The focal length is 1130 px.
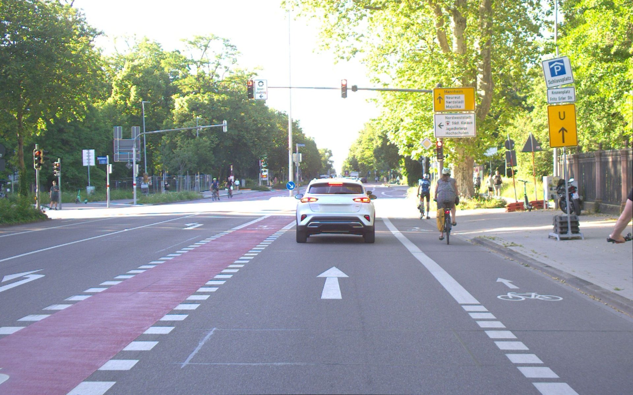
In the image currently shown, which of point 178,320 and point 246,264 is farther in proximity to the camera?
point 246,264

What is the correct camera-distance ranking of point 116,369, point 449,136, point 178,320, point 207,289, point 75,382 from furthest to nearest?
point 449,136 → point 207,289 → point 178,320 → point 116,369 → point 75,382

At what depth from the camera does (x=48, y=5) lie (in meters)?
41.4

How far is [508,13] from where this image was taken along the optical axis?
52.2 meters

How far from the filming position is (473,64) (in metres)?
50.3

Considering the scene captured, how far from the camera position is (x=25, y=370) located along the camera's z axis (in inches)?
345

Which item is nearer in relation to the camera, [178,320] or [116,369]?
[116,369]

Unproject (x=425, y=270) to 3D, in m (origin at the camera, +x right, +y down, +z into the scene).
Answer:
(1.75, 1.20, 17.83)

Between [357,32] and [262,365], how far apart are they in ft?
135

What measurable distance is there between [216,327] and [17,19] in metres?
31.9

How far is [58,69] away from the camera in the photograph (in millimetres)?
45886

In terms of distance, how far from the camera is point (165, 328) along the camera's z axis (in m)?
11.1

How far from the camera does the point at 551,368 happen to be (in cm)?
890

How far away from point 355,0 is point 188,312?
126ft

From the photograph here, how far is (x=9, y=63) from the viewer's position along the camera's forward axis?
39.7 metres

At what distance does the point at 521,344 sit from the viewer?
10102 mm

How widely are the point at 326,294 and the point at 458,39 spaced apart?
41.2 m

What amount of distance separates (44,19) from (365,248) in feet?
69.5

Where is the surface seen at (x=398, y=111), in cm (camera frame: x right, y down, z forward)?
(391, -381, 5264)

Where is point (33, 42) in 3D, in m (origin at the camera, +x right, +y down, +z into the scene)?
(-9.97, -5.34, 40.05)

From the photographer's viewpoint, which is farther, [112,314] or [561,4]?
[561,4]

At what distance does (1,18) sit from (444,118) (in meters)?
19.3

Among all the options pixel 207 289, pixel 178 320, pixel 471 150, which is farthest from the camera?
pixel 471 150
